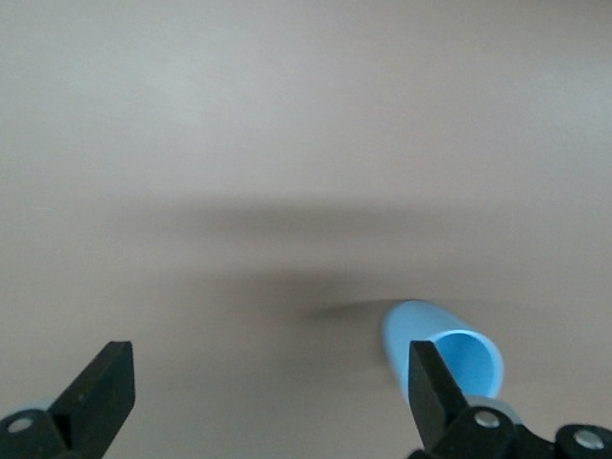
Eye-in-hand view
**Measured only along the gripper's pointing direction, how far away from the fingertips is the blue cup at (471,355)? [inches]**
Roughly 8.2 inches

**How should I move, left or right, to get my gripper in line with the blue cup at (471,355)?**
Right

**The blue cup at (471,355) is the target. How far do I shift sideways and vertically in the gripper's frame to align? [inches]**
Right 5.9 inches; down 4.1 inches

